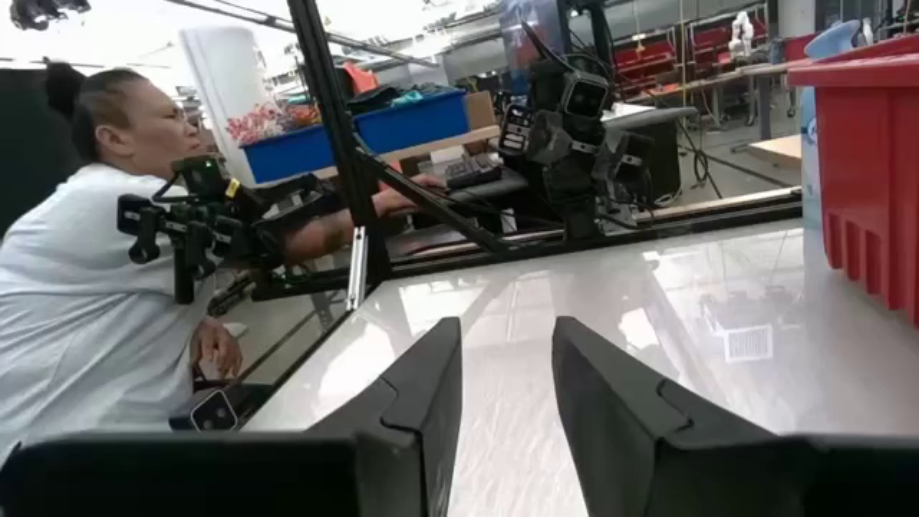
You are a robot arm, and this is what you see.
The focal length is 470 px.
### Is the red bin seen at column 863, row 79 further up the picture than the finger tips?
Yes

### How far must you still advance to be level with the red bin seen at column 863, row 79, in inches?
About 10.4 inches

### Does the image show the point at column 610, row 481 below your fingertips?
Yes

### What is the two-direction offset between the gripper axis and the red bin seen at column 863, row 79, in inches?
Right 11.1 inches / up 2.4 inches

